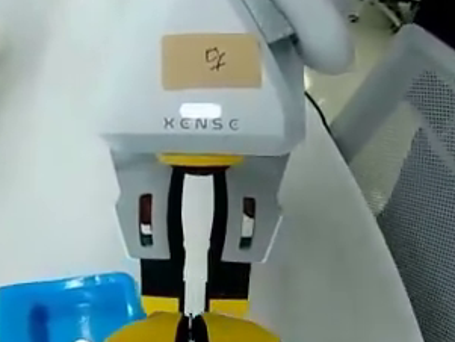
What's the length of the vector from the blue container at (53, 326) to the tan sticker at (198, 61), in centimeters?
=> 26.6
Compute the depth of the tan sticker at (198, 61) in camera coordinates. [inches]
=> 3.1
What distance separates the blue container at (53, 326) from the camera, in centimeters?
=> 24.2
